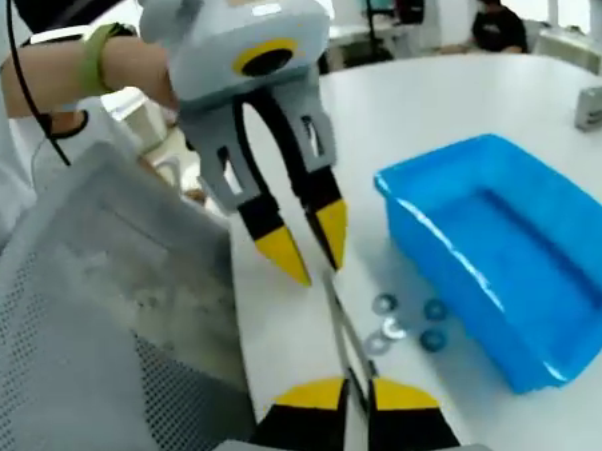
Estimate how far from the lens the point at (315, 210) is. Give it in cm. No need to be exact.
17 cm

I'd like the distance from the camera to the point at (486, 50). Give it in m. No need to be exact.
1.44 m

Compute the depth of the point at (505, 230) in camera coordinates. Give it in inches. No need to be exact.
7 in

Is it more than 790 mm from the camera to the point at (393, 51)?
yes

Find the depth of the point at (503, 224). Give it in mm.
180 mm

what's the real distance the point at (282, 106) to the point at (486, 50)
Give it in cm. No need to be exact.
221 cm

